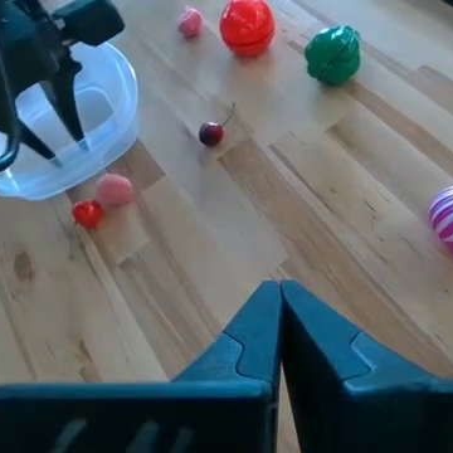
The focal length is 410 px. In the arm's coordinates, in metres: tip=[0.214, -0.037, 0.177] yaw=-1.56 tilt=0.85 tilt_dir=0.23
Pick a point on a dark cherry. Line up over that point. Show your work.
Dark cherry: pixel (210, 132)
Spot straight below the gripper: (323, 382)
Gap right in the image: about -0.086 m
Gap up in the image: about 0.221 m
Image right, in the arm's axes = (cos(yaw), sin(yaw)) = (cos(-1.56), sin(-1.56)) = (0.011, -1.000)
Image up, in the arm's axes = (-sin(yaw), cos(yaw)) = (1.000, 0.011)
Move = gap right * image right + gap up * image up = -0.086 * (0.011, -1.000) + 0.221 * (1.000, 0.011) = (0.220, 0.088) m
Target = tip + move = (0.214, -0.037) + (0.220, 0.088) = (0.434, 0.051) m
Distance to move = sqrt(0.220^2 + 0.088^2) = 0.237 m
Lined up to begin with (within 0.02 m)? 0.237 >= 0.02, so no
